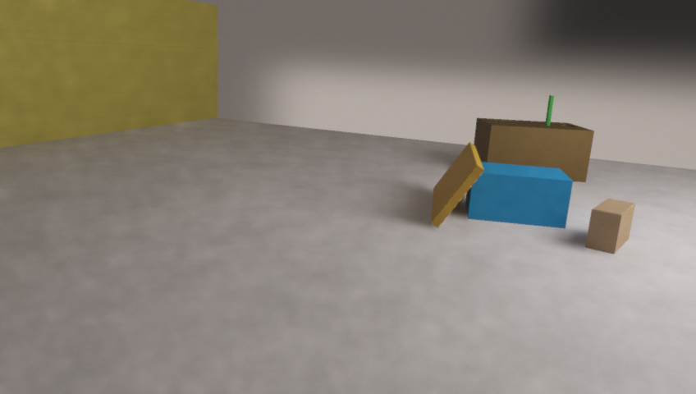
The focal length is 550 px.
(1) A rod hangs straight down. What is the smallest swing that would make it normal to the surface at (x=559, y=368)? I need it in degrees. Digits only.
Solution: 0
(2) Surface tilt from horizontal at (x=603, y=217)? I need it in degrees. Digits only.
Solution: 90
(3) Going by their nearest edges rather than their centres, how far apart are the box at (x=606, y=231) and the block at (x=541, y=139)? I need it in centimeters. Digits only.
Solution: 26.1
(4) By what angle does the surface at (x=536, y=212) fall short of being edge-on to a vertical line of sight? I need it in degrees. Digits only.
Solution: 0
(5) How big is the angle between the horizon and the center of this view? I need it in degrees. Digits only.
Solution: 14
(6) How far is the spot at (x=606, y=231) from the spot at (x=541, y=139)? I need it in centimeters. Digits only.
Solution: 32.3
